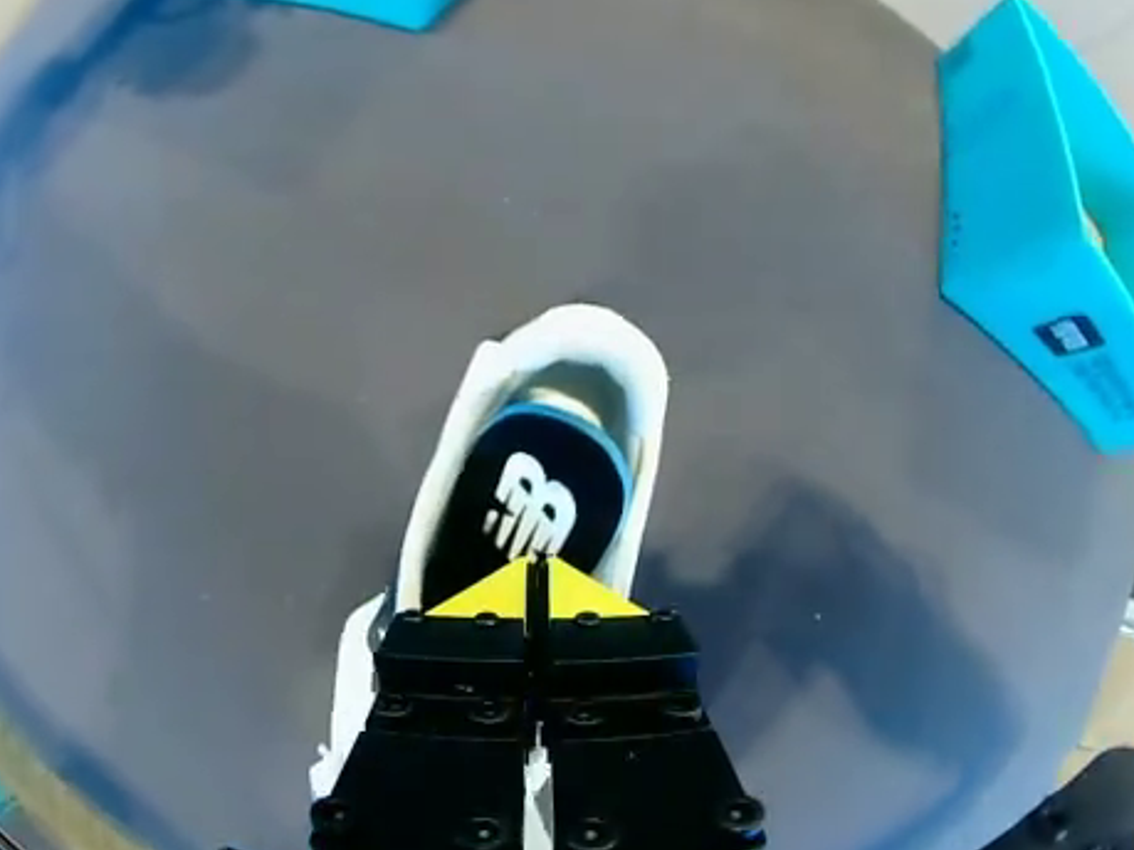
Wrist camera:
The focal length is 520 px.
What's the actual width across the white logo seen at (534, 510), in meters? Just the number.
0.025

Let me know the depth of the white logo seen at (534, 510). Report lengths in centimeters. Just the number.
16.0

